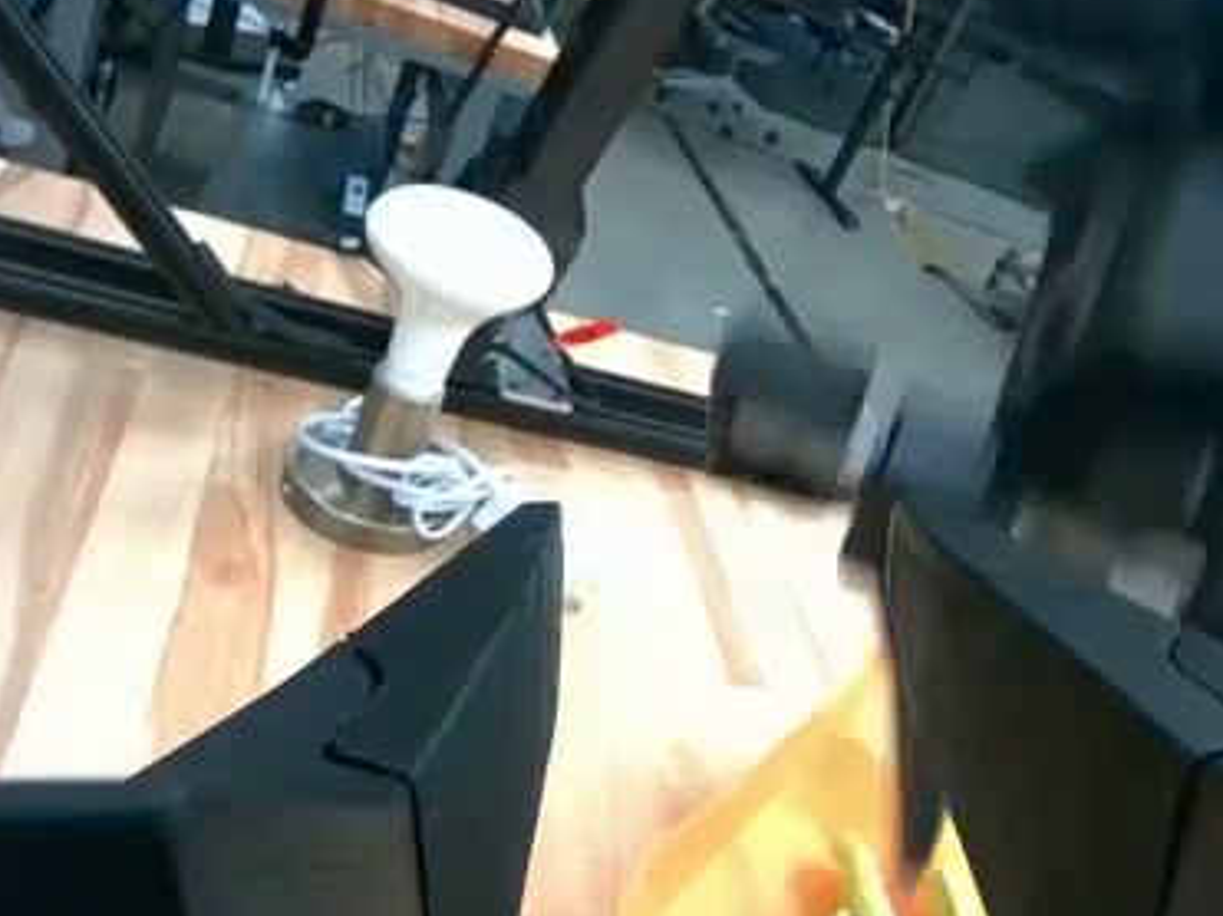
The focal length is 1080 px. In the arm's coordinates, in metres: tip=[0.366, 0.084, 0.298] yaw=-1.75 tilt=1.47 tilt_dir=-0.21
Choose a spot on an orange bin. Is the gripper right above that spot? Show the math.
Orange bin: at (736, 881)
Where the gripper would land: below the picture
Error right in the picture ≈ 0.141 m
Error up in the picture ≈ 0.232 m
Picture right, in the arm's axes = (cos(yaw), sin(yaw)) = (cos(-1.75), sin(-1.75)) = (-0.178, -0.984)
Picture up, in the arm's axes = (-sin(yaw), cos(yaw)) = (0.984, -0.178)
Move = error right × picture right + error up × picture up = 0.141 × (-0.178, -0.984) + 0.232 × (0.984, -0.178) = (0.203, -0.180) m
Target = tip + move = (0.366, 0.084) + (0.203, -0.180) = (0.569, -0.096) m
Length of the move = √(0.203² + (-0.180)²) = 0.271 m
Lined up (within 0.02 m)? 0.271 ≥ 0.02, so no
